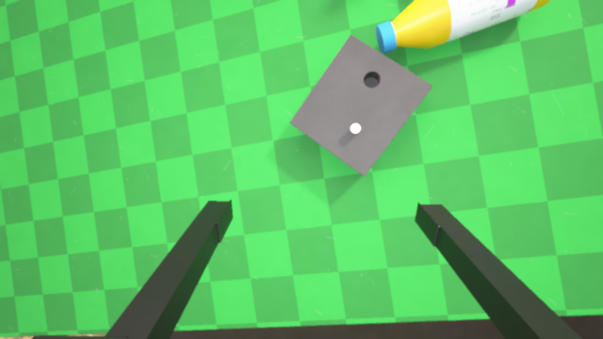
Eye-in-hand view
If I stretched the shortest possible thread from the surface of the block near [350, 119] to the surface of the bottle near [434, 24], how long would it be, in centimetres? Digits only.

0.7

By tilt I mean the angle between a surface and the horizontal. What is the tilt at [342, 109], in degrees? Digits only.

0

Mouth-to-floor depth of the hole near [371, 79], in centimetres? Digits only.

1.9

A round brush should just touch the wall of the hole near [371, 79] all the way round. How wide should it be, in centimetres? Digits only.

1.8

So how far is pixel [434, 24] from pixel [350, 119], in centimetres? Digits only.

12.1

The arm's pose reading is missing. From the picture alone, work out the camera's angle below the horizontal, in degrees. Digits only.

79

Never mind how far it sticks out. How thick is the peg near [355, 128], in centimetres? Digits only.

1.0

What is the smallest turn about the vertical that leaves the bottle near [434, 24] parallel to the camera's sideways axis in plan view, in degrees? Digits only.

17

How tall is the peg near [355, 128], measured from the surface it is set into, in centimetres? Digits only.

1.3

